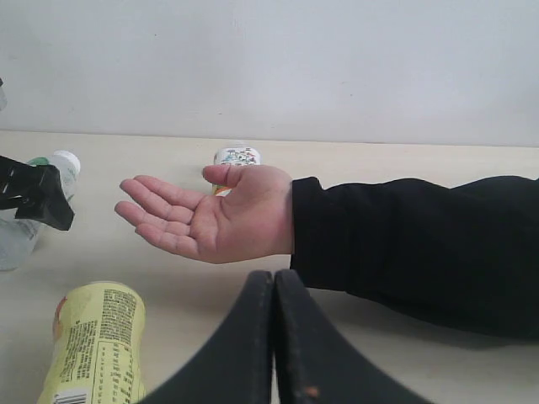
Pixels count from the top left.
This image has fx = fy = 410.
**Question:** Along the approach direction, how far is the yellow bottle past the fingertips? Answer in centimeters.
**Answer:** About 12.0 centimetres along the axis.

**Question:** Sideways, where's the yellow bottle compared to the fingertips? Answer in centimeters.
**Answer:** Best guess: 11.3 centimetres left.

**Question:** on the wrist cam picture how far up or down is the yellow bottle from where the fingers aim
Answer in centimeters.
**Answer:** A correction of 11.3 centimetres down.

